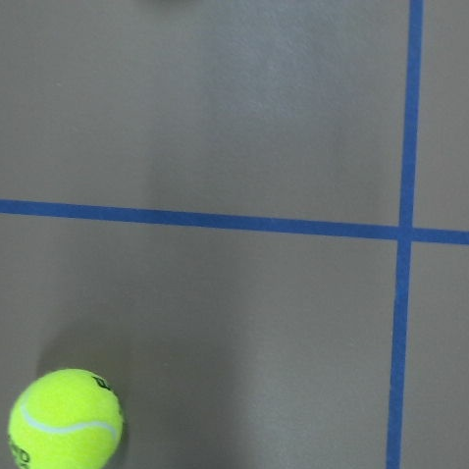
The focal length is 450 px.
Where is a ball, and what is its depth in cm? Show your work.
Location: (66, 421)
Opposite edges: (9, 419), (123, 419)
Size in the image = 123 − 9 = 114 px
Physical size ≈ 6.8 cm
Distance from the camera = focal length × physical size / size in the image = 450 × 6.8 / 114 = 26.8 cm
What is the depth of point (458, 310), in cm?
32.9
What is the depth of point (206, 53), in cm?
33.9
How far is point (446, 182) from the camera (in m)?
0.33
